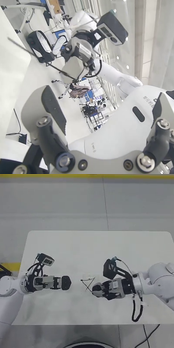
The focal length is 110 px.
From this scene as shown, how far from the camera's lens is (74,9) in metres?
5.565

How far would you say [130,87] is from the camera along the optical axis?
53.2 centimetres

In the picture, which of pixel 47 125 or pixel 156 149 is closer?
pixel 156 149

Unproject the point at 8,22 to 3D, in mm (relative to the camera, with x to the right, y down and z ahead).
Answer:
(-393, -324, 589)

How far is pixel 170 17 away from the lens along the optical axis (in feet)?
10.729

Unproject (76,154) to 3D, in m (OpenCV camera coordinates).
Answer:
(-0.006, 0.040, 0.064)

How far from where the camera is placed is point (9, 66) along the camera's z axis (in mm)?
472

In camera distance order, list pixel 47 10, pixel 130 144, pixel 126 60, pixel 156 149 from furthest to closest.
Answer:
pixel 126 60 → pixel 47 10 → pixel 130 144 → pixel 156 149

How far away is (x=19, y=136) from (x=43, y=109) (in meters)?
1.434

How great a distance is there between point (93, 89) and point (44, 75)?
3187 mm

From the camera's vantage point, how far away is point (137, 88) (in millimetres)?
488

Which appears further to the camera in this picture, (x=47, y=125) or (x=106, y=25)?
(x=106, y=25)

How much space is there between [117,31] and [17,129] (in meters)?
1.486

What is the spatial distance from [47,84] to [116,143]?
2543 millimetres

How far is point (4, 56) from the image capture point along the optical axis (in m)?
0.461

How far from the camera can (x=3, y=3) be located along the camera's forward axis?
2.111m

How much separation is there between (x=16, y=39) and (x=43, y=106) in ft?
2.213

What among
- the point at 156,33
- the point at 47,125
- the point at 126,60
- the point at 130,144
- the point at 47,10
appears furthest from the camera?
the point at 126,60

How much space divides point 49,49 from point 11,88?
93.58 inches

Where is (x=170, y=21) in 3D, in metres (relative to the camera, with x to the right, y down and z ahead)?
(2.913, -2.350, 3.328)

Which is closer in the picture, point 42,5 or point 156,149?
point 156,149

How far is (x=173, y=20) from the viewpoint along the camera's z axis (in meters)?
3.204

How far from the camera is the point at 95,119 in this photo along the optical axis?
546.8 cm
